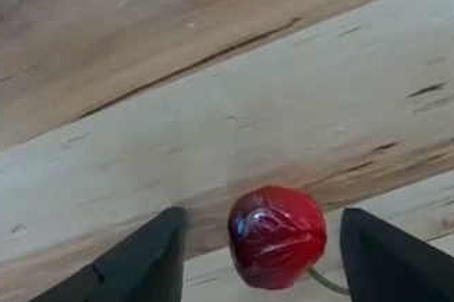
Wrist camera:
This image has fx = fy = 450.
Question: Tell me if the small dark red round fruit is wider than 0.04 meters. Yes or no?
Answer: No.

